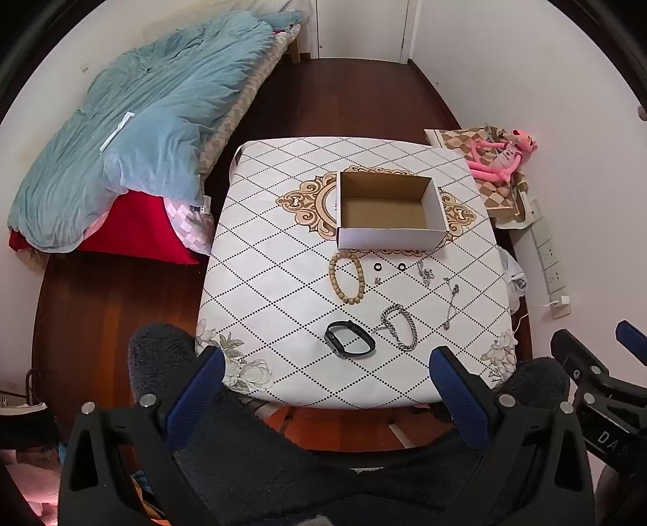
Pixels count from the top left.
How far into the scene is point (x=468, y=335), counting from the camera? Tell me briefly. Around 36.8cm.
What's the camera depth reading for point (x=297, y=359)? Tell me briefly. 36.3cm, roughly.
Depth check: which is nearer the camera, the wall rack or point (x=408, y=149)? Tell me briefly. There isn't a wall rack in this view.
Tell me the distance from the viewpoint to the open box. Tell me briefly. Its depth is about 45.8cm.
